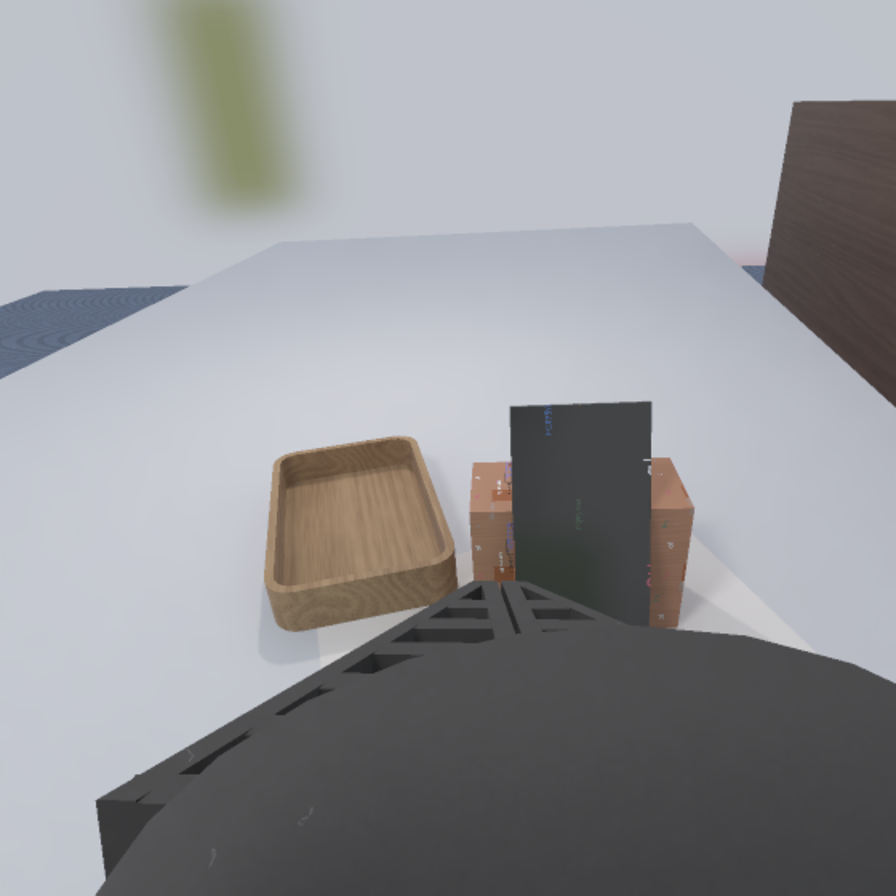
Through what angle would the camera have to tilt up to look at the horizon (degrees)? 28
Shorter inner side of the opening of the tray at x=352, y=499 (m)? 0.11
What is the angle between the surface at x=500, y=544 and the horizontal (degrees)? 90
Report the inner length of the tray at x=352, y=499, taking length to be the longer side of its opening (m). 0.18
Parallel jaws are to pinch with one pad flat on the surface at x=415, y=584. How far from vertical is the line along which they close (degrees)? 90
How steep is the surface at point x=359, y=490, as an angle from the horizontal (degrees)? 0
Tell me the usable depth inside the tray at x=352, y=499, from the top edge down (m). 0.03
